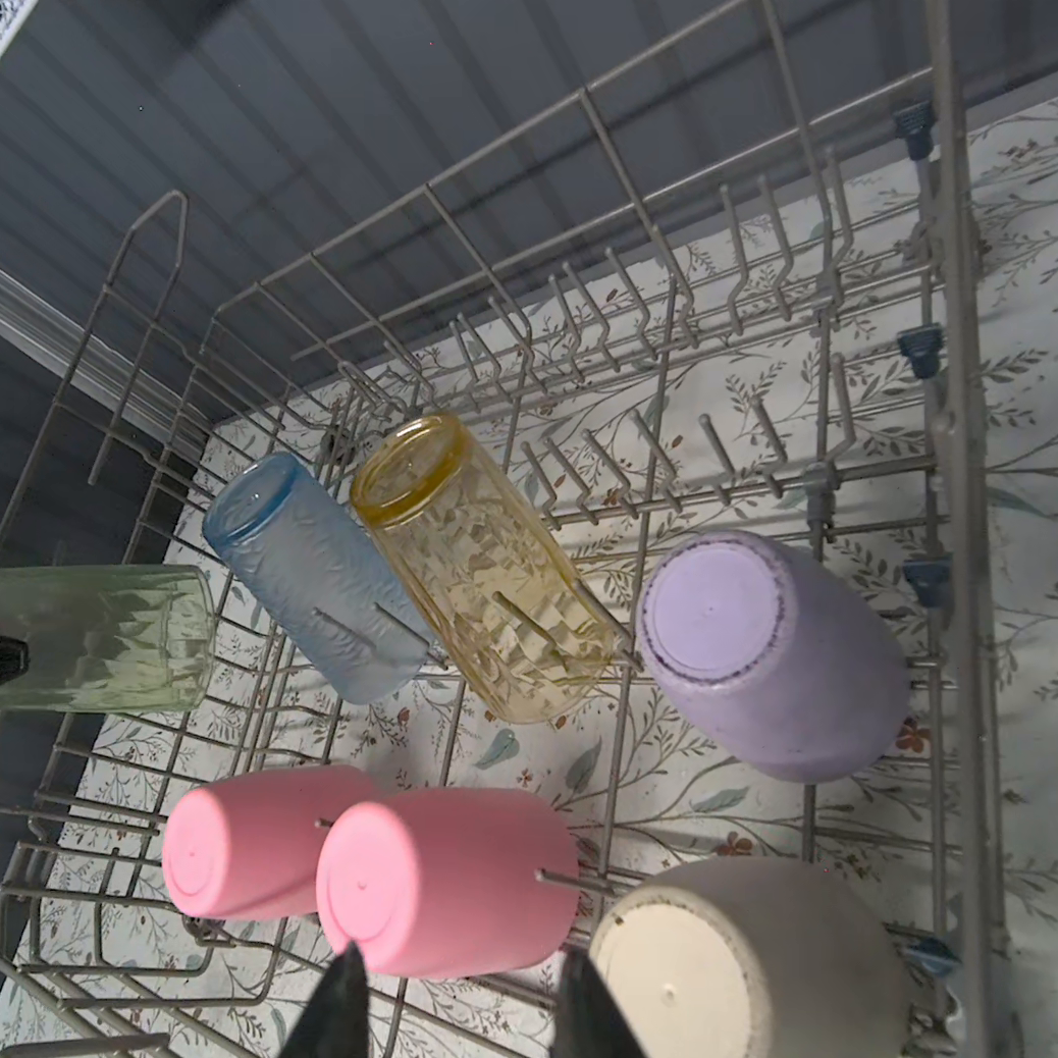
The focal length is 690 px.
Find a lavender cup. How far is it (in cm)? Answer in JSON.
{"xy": [771, 651], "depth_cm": 20.4}
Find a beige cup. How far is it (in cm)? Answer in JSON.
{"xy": [750, 965], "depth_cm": 17.5}
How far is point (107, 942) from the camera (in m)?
0.609
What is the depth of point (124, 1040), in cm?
30.6
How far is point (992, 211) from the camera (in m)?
0.365
